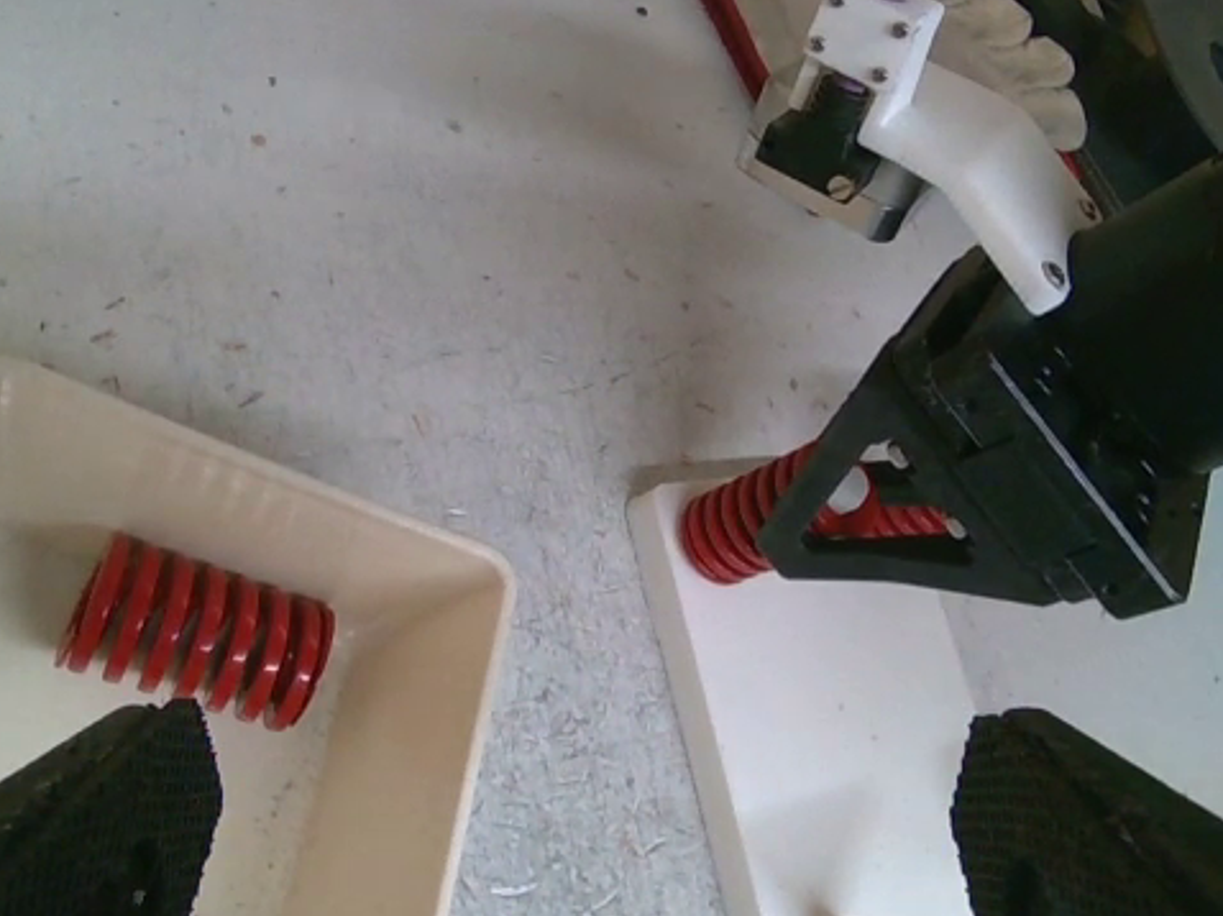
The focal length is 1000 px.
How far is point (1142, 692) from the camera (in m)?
0.437
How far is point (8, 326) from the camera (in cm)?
23.9
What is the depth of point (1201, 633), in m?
0.482
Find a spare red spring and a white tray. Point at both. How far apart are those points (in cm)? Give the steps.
Spare red spring: at (195, 630), depth: about 20.7 cm
White tray: at (408, 817), depth: about 19.6 cm
Offset across the image: about 5.8 cm
Depth offset = 20.7 - 19.6 = 1.1 cm
Distance = sqrt(offset across the image^2 + depth offset^2) = sqrt(5.8^2 + 1.1^2) = 5.9 cm
